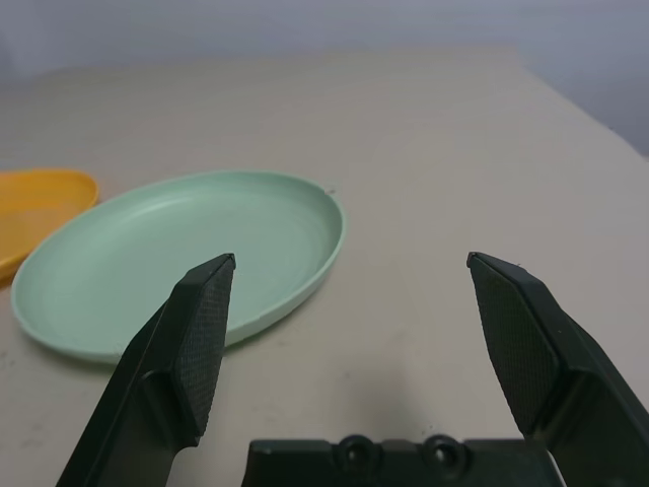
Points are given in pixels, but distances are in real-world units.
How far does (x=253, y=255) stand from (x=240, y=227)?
3.3 centimetres

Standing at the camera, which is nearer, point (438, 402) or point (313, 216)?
point (438, 402)

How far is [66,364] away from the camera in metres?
0.192

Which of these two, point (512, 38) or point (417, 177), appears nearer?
point (417, 177)

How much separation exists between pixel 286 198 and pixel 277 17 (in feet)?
1.784

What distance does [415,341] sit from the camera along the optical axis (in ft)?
0.625

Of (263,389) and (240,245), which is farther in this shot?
(240,245)

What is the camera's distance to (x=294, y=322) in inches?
8.09

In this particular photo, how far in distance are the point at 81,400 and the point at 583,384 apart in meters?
0.190

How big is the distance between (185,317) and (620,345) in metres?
0.189

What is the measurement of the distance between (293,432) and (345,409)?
0.91 inches

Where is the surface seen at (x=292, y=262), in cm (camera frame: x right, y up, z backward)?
(-1.6, -1.1, -23.7)

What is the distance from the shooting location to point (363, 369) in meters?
0.180

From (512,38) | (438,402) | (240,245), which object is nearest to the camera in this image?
(438,402)

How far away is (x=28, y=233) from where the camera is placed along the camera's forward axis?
284mm

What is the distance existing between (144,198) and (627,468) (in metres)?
0.299

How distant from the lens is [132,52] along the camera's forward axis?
73.9 cm

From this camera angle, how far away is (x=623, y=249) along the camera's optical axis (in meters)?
0.230

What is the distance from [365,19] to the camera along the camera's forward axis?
26.87 inches

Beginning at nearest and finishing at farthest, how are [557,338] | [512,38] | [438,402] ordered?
[557,338]
[438,402]
[512,38]

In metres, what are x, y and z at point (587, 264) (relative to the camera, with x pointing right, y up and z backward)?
(0.152, -0.012, -0.223)

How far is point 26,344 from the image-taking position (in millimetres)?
203

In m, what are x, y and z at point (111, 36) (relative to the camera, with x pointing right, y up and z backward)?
(-0.383, 0.381, -0.727)
